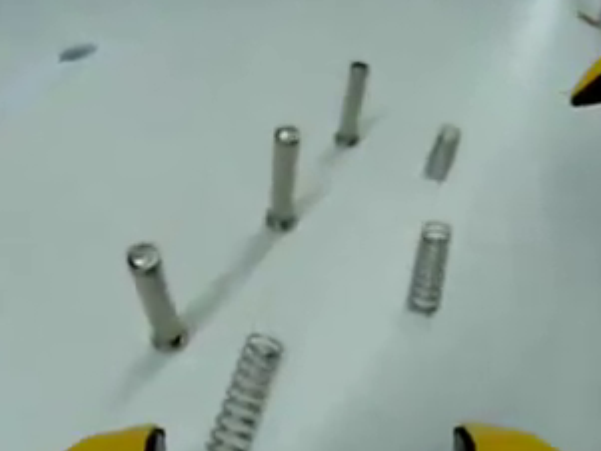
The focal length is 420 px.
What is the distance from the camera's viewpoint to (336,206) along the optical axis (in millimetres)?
240

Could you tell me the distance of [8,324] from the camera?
167mm

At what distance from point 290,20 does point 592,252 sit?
15.11 inches

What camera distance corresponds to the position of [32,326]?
0.169 metres

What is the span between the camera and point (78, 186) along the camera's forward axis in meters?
0.234

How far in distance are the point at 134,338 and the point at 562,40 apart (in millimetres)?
754

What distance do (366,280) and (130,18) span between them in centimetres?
42.3

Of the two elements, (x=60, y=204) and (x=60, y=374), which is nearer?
(x=60, y=374)

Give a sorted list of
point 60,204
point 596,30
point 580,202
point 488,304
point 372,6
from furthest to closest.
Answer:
point 596,30 → point 372,6 → point 580,202 → point 60,204 → point 488,304

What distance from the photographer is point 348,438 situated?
0.152 m

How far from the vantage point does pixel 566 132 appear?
0.340m

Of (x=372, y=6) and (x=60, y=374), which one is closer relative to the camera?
(x=60, y=374)

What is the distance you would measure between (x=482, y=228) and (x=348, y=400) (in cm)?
13.7

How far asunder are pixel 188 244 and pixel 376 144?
14.7 centimetres

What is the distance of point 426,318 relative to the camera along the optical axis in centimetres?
19.4

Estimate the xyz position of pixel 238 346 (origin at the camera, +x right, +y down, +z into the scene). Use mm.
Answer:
(-27, 52, 176)

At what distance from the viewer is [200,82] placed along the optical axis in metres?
0.326

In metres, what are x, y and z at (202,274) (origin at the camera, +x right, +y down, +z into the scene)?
(-0.047, 0.024, 0.200)

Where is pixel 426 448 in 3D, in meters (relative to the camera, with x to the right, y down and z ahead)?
(0.051, 0.090, 0.150)

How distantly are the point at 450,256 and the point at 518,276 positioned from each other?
1.69 inches

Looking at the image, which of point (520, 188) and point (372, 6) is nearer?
point (520, 188)

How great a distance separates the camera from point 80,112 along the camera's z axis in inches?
11.34

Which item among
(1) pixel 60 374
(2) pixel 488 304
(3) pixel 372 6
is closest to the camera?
(1) pixel 60 374
